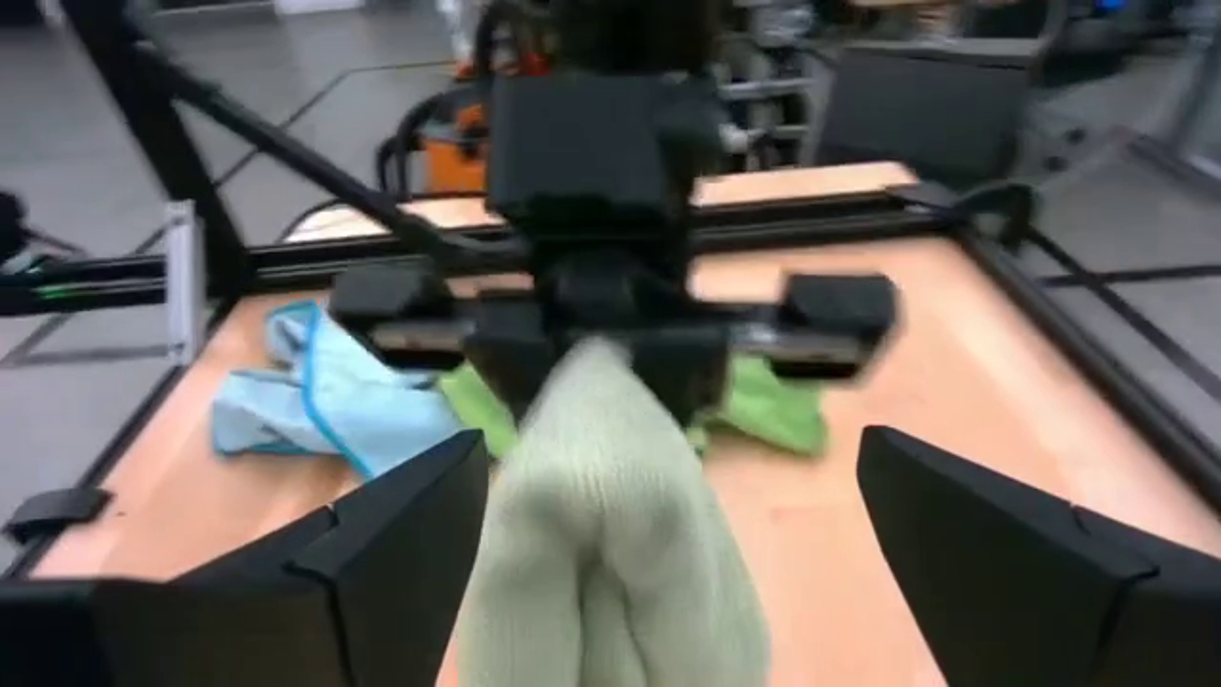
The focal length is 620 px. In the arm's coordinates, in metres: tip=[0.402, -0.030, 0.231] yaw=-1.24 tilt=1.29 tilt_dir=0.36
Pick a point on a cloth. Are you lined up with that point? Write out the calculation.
Cloth: at (613, 602)
Where the gripper would land if lowered vertically: (678, 586)
Error right in the image ≈ -0.015 m
Error up in the image ≈ 0.002 m
Image right, in the arm's axes = (cos(yaw), sin(yaw)) = (cos(-1.24), sin(-1.24)) = (0.325, -0.946)
Image up, in the arm's axes = (-sin(yaw), cos(yaw)) = (0.946, 0.325)
Move = error right × image right + error up × image up = -0.015 × (0.325, -0.946) + 0.002 × (0.946, 0.325) = (-0.003, 0.015) m
Target = tip + move = (0.402, -0.030) + (-0.003, 0.015) = (0.399, -0.015) m
Distance to move = √((-0.003)² + 0.015²) = 0.015 m
Lined up (within 0.02 m)? 0.015 < 0.02, so yes
